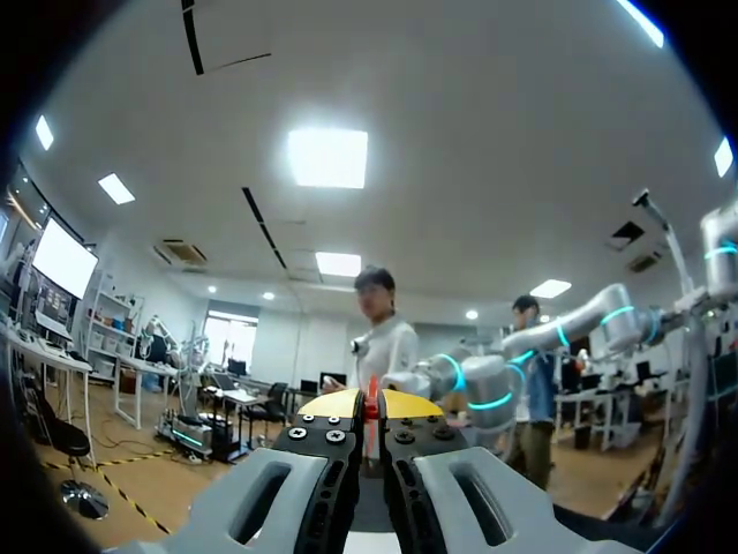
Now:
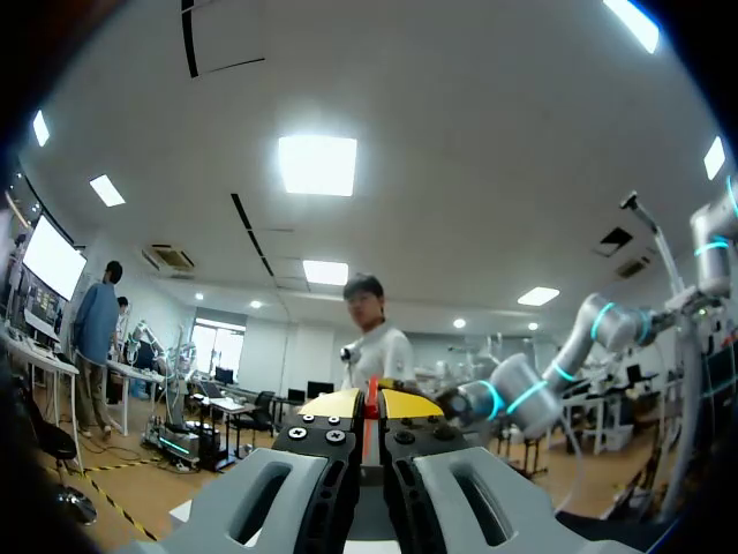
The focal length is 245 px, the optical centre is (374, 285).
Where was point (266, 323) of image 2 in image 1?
[279, 315]
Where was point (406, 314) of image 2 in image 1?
[418, 305]
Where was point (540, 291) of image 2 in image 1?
[552, 284]
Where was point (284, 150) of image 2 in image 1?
[293, 144]
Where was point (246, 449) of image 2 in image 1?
[258, 440]
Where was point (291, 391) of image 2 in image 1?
[303, 382]
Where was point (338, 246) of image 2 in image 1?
[350, 238]
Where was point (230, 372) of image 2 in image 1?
[242, 363]
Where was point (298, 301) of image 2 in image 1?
[310, 293]
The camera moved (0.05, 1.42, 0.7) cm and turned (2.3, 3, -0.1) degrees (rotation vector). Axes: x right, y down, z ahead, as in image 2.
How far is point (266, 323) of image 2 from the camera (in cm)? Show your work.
Match in image 1: (279, 315)
Lens distortion: too large to triangulate
Depth by eye ~ 494.6 cm
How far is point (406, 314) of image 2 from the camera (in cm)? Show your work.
Match in image 1: (418, 305)
Lens distortion: small
Without the rotation = (418, 305) rotated by (-2.3, -3, 0.1) degrees = (405, 315)
Shift in x = 405 - 406 = -1 px, too small to triangulate
Depth by eye ~ 442.3 cm
